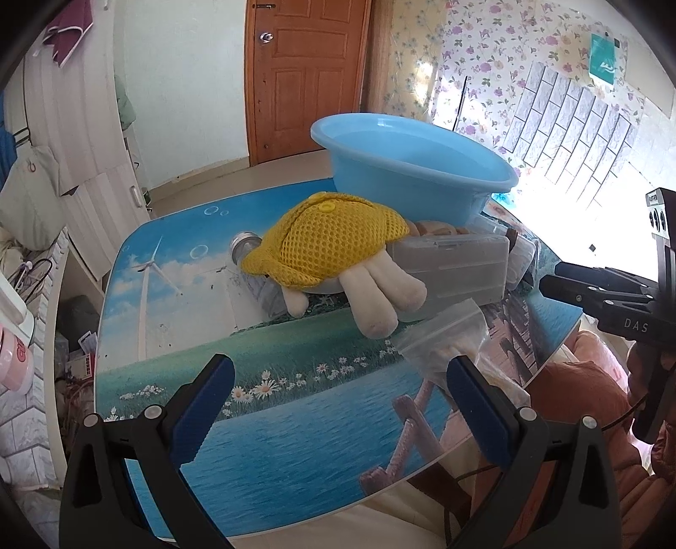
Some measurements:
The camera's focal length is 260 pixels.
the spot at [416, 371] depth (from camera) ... 17 centimeters
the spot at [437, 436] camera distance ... 14 centimeters
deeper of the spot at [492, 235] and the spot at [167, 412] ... The spot at [492, 235]
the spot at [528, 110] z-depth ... 84 centimeters
